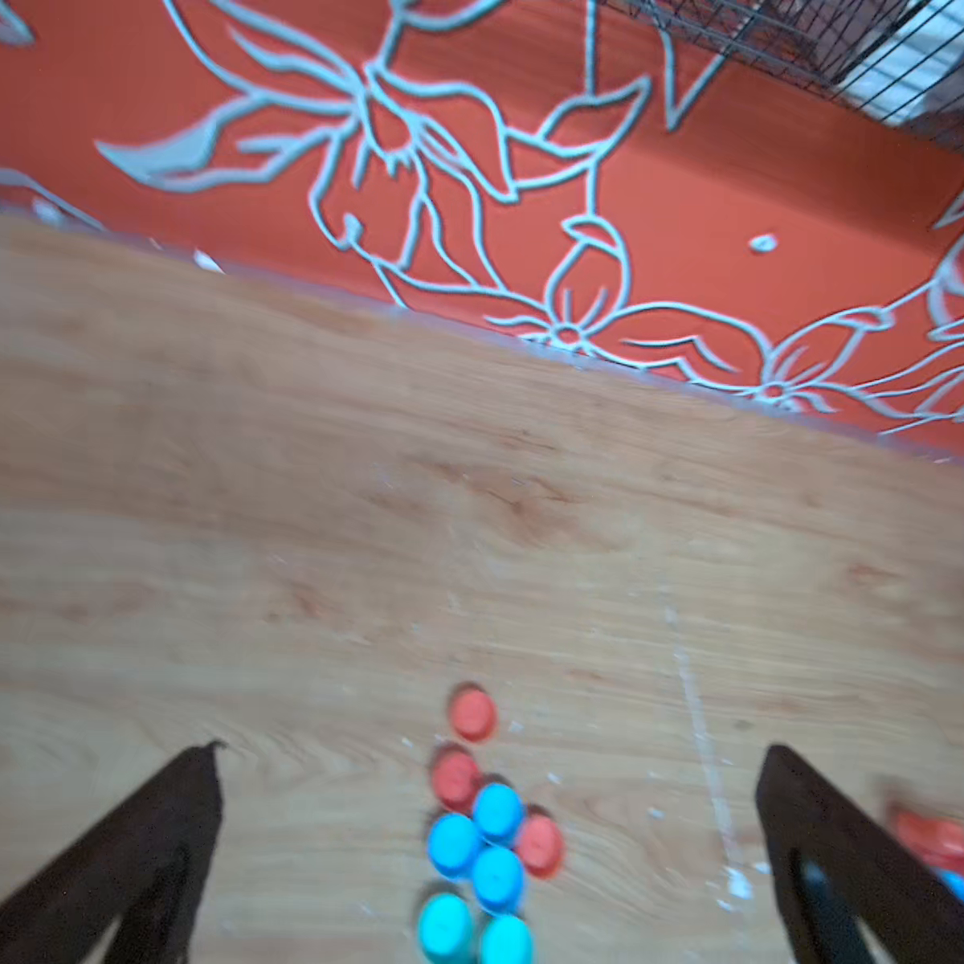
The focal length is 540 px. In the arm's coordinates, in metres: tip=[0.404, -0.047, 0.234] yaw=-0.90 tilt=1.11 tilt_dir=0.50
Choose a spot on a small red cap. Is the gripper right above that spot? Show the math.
Small red cap: pixel (540, 845)
Going straight down, the gripper lands at: (334, 836)
Error right in the image ≈ 0.106 m
Error up in the image ≈ -0.003 m
Image right, in the arm's axes = (cos(yaw), sin(yaw)) = (cos(-0.90), sin(-0.90)) = (0.622, -0.783)
Image up, in the arm's axes = (-sin(yaw), cos(yaw)) = (0.783, 0.622)
Move = error right × image right + error up × image up = 0.106 × (0.622, -0.783) + (-0.003) × (0.783, 0.622) = (0.064, -0.085) m
Goal = tip + move = (0.404, -0.047) + (0.064, -0.085) = (0.468, -0.132) m
Distance to move = √(0.064² + (-0.085)²) = 0.106 m
Lined up (within 0.02 m)? 0.106 ≥ 0.02, so no
